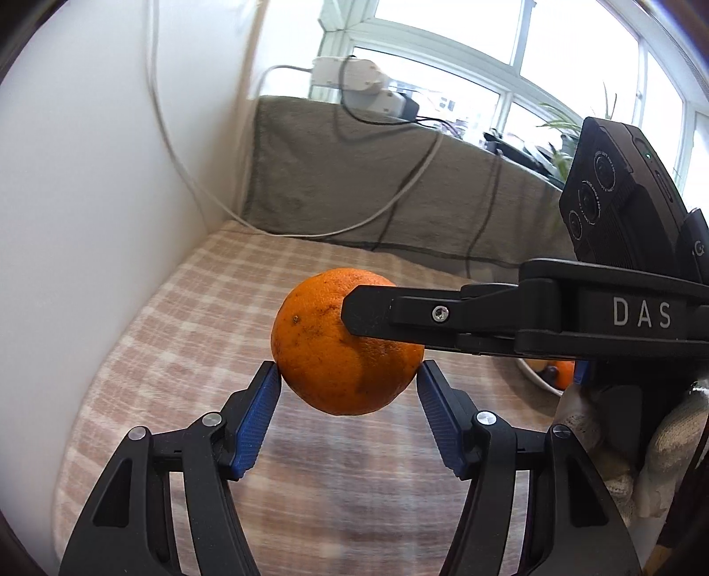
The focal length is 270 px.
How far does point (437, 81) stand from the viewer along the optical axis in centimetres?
81.7

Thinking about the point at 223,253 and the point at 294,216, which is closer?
the point at 223,253

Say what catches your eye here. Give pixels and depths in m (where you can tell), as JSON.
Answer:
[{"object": "bowl", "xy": [536, 378], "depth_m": 0.209}, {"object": "window", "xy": [443, 53]}, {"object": "orange", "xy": [341, 349], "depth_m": 0.101}, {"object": "power strip", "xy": [349, 82], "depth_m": 0.282}]

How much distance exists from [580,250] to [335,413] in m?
0.163

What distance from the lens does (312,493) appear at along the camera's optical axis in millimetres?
134

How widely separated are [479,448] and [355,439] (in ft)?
0.415

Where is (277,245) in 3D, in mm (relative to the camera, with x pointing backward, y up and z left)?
(-353, 66, 97)

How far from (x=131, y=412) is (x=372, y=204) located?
14.64 inches

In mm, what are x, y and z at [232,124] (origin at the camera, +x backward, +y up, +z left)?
(-295, 233, 160)

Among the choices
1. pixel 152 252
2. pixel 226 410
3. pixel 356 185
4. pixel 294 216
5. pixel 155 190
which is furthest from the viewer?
pixel 294 216

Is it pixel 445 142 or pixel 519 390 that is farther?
pixel 445 142

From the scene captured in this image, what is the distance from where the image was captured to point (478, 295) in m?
0.072

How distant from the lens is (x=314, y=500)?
131 millimetres

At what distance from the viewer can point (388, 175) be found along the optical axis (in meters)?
0.345

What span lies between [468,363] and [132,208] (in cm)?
35.2

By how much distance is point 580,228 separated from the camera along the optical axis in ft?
0.368

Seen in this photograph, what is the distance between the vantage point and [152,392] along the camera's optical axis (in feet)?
0.508

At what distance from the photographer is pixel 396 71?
810 millimetres
